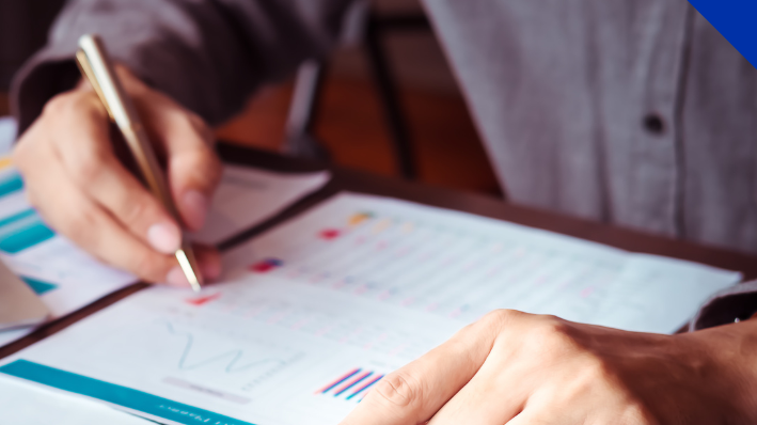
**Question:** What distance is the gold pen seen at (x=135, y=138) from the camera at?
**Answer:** approx. 67.6 centimetres

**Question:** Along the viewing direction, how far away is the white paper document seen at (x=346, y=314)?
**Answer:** approx. 62.3 centimetres

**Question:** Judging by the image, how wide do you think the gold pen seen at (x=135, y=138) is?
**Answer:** approx. 0.9 centimetres

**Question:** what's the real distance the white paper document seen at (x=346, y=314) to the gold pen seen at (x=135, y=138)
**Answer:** approx. 13.0 centimetres

